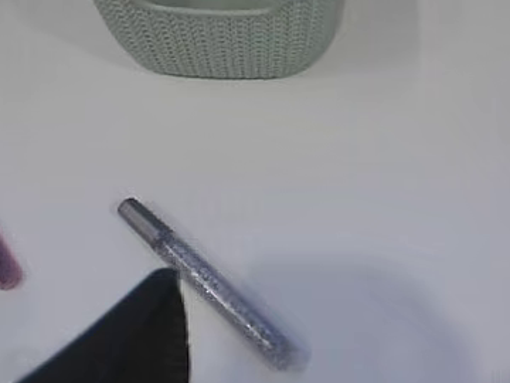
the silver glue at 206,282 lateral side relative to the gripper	left
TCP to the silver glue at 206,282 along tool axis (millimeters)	203
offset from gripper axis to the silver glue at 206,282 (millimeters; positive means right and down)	(-72, 145)
